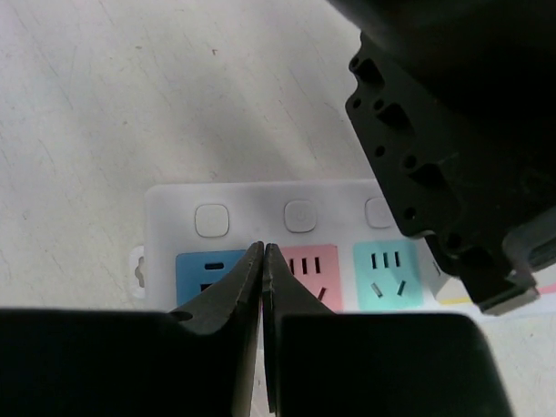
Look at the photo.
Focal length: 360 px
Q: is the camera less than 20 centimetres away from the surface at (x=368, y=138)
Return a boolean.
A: True
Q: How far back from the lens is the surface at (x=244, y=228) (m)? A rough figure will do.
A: 0.17
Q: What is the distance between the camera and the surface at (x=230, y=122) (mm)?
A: 211
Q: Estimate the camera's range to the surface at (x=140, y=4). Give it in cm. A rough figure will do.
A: 22
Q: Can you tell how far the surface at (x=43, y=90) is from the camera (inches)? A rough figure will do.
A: 8
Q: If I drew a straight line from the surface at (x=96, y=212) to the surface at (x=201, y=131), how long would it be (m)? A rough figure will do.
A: 0.07
